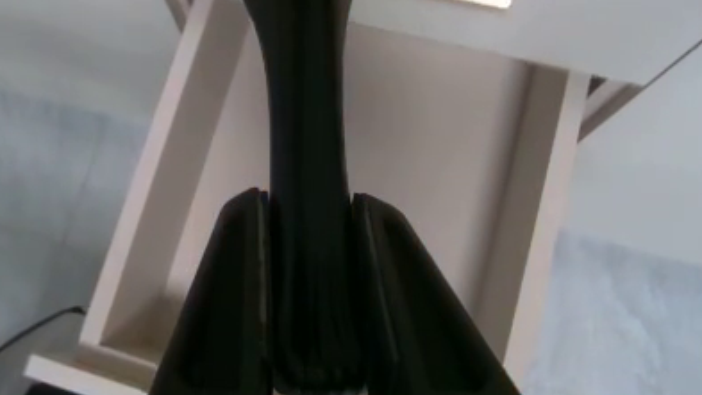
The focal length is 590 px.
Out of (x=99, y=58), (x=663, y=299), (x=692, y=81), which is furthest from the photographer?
(x=663, y=299)

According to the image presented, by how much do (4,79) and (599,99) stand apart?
882mm

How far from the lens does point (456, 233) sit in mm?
634

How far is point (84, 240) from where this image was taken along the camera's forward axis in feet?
3.335

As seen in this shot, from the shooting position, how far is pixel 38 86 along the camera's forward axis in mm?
923

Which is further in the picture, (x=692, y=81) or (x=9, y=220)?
(x=9, y=220)

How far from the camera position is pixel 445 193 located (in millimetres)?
643

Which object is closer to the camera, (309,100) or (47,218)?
(309,100)

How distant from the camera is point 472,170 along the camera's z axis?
2.136 feet

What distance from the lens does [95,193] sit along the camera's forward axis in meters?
1.034

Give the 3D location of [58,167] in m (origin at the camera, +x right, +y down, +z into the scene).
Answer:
(-0.551, -0.059, 1.039)

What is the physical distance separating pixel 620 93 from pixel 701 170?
0.612 ft

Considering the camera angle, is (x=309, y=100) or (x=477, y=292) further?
(x=477, y=292)

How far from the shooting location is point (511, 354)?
47.2 cm

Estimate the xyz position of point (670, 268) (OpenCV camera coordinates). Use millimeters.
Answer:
(504, 116, 1005)

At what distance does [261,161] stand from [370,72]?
0.161 meters

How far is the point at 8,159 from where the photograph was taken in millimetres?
1037

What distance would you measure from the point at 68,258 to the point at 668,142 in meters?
0.926

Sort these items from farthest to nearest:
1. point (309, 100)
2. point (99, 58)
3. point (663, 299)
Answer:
point (663, 299) → point (99, 58) → point (309, 100)

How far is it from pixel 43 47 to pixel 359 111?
17.05 inches

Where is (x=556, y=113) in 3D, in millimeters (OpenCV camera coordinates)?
(177, -73, 547)

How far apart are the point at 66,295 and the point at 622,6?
0.949 m

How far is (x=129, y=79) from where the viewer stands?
76.6 centimetres
